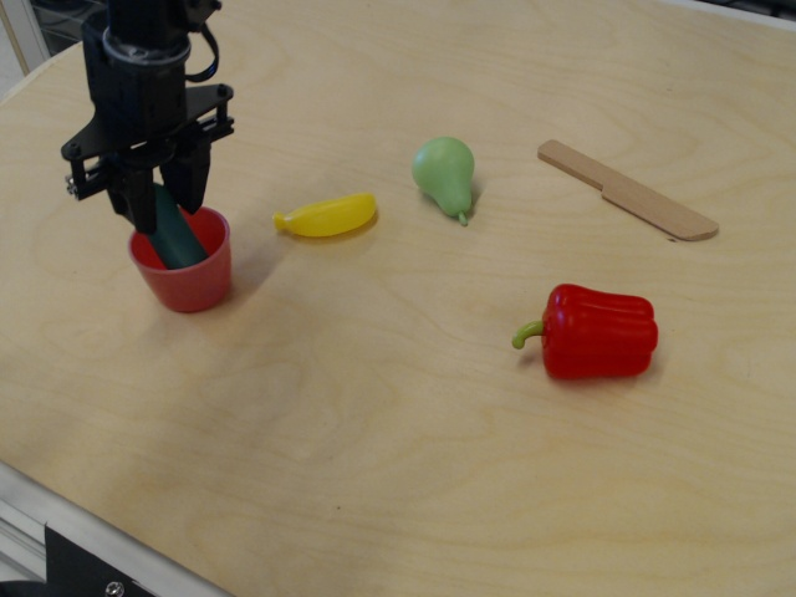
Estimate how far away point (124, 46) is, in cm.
35.2
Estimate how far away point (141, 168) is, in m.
0.389
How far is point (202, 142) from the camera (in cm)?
41.2
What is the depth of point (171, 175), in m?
0.440
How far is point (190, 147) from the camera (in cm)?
41.1
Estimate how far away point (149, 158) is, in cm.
40.1
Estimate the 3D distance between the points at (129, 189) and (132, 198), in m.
0.006
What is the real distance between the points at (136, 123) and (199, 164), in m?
0.048
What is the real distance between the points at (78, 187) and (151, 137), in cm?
4.3
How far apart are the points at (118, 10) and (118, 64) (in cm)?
2.8
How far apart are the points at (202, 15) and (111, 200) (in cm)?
12.0
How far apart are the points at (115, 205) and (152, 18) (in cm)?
12.1
